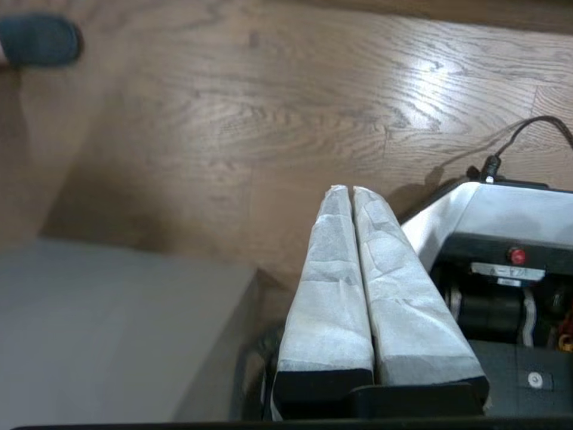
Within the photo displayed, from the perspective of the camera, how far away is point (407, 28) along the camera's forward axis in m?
0.849

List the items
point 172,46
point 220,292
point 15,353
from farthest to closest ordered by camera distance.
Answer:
point 172,46 > point 220,292 > point 15,353

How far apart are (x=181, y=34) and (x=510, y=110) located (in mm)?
767

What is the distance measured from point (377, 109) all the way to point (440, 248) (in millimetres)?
372

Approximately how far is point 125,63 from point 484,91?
82.6 cm

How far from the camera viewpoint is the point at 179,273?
2.919 feet

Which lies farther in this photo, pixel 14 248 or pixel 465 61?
pixel 14 248

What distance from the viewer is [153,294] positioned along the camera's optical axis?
30.61 inches

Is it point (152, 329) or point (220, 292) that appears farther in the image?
point (220, 292)

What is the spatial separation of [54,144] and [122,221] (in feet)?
0.804

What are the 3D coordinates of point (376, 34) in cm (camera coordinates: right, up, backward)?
(20.1, 40.0, -85.9)

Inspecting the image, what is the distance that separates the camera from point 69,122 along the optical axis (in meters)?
0.971

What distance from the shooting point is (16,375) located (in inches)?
20.77

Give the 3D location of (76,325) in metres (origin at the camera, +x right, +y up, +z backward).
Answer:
(-0.341, -0.180, -0.652)

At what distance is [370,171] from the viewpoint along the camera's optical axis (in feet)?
2.990

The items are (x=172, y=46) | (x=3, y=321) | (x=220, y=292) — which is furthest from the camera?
(x=172, y=46)

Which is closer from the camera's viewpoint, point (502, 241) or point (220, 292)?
point (502, 241)

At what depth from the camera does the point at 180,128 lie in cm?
94.1

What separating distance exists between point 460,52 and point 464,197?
38.9 centimetres

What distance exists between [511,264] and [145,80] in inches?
34.44

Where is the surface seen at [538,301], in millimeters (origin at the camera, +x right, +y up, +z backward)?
(498, -171, -732)

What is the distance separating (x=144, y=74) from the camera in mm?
930

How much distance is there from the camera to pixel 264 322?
39.28 inches
